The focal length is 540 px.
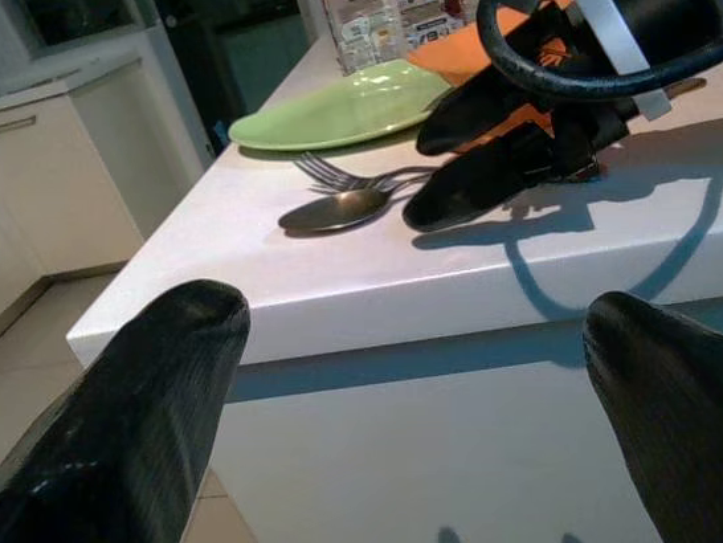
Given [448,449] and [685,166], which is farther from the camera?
[448,449]

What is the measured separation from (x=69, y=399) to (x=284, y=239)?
0.256m

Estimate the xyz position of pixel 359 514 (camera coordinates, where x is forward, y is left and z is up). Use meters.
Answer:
(0.371, 0.001, -0.167)

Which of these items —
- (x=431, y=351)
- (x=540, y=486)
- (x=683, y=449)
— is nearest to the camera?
(x=683, y=449)

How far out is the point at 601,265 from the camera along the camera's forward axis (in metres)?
0.228

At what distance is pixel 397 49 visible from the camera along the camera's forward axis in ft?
1.901

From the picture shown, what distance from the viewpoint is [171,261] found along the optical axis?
32.8 centimetres

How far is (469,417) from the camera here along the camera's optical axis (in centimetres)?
30.5

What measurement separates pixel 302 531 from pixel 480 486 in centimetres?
13.8

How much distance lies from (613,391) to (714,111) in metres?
0.300

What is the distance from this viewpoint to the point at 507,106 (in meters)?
0.236

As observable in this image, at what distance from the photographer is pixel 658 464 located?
0.077 meters

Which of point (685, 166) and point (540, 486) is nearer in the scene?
point (685, 166)

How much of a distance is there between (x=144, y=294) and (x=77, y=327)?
0.122 ft

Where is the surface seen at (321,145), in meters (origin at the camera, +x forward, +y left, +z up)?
(0.416, 0.031, 0.098)

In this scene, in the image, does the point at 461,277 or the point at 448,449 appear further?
the point at 448,449

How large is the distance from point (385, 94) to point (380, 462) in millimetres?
353

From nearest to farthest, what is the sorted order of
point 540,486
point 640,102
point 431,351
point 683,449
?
point 683,449
point 640,102
point 431,351
point 540,486

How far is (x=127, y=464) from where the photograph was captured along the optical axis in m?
0.060

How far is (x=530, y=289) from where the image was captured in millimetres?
237

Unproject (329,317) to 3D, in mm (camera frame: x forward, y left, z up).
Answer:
(257, 16, -22)

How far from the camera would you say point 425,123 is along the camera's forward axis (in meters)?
0.270

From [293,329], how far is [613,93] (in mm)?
175
